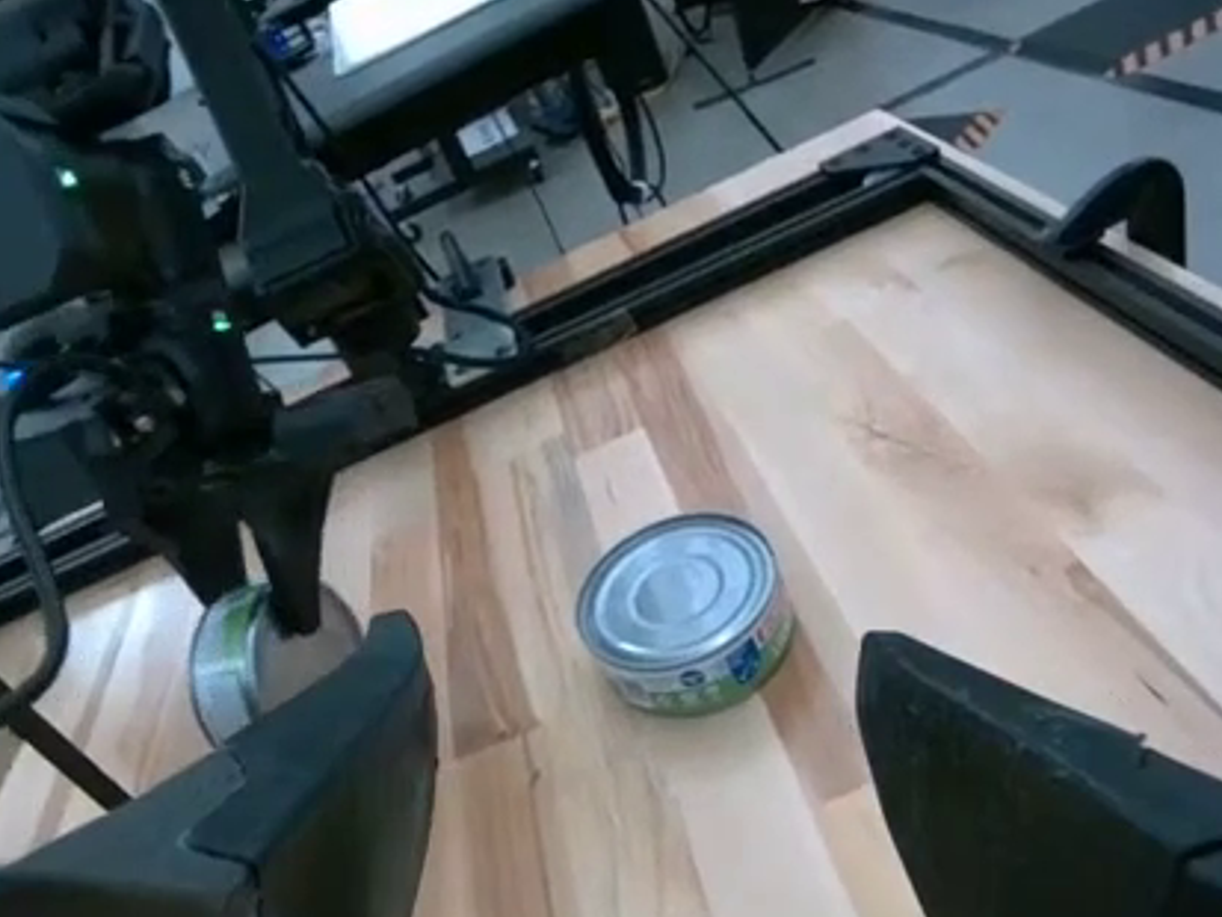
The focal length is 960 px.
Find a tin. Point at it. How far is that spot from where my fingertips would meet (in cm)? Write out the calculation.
Where the fingertips would meet: pixel (659, 669), depth ≈ 10.9 cm
Tin: pixel (687, 619), depth ≈ 37.9 cm
Ahead = object depth - fingertip depth = 37.9 - 10.9 = 27.0 cm
Right of the fingertips ≈ 3.7 cm
Down from the fingertips ≈ 2.6 cm
Distance = sqrt(ahead^2 + right^2 + down^2) = sqrt(27.0^2 + 3.7^2 + 2.6^2) = 27.4 cm
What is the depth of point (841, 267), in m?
0.594
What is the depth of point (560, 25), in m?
0.884
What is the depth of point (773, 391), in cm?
52.6
